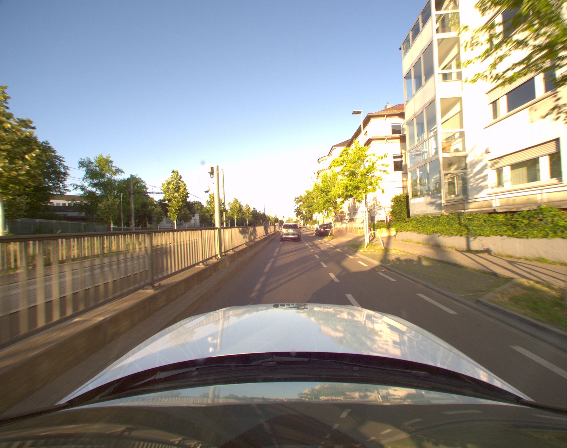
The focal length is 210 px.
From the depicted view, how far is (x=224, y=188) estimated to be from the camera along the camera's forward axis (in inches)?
1235

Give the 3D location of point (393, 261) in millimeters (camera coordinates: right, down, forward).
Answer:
(3932, 1420, 7867)

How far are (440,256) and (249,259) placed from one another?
24.0 ft

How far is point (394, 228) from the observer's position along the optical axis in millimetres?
14204

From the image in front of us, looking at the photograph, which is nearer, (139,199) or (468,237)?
(468,237)

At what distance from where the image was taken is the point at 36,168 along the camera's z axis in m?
7.34

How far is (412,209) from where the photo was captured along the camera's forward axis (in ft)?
44.0

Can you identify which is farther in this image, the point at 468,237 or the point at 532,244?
the point at 468,237

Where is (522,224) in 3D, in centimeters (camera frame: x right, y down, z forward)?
(749, 4, 678)

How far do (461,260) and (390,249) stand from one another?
3.44 meters

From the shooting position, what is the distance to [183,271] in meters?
4.91

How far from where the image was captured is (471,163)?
10.5 m

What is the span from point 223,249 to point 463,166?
12573 millimetres

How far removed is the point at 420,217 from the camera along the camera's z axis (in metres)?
12.3

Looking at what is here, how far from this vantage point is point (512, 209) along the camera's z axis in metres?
7.41

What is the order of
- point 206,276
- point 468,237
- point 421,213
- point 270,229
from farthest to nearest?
point 270,229 > point 421,213 > point 468,237 > point 206,276

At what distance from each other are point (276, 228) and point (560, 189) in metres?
29.9

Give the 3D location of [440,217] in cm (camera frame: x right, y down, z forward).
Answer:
(770, -27, 1068)

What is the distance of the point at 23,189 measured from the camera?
7229mm

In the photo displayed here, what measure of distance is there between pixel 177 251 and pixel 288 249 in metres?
8.68

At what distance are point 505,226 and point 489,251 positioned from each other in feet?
3.30

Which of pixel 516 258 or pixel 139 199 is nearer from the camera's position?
pixel 516 258

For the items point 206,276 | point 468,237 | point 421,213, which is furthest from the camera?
point 421,213
